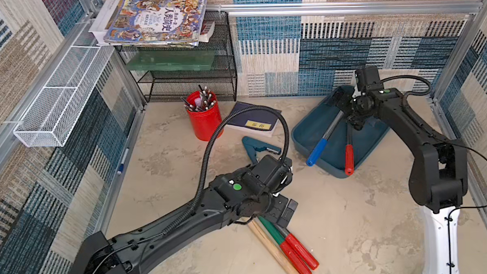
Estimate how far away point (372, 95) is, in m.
0.773
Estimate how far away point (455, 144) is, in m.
0.600
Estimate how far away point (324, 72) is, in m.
1.197
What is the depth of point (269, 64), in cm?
115.1
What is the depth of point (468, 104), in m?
1.083
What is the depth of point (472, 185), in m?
1.037
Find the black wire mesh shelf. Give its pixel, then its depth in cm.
(222, 77), 118.2 cm
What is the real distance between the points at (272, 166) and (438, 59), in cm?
87.3
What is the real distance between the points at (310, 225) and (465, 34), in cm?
80.8
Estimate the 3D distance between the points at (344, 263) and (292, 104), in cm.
61.1
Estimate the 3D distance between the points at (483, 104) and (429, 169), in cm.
58.5
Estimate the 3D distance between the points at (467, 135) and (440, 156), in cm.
57.7
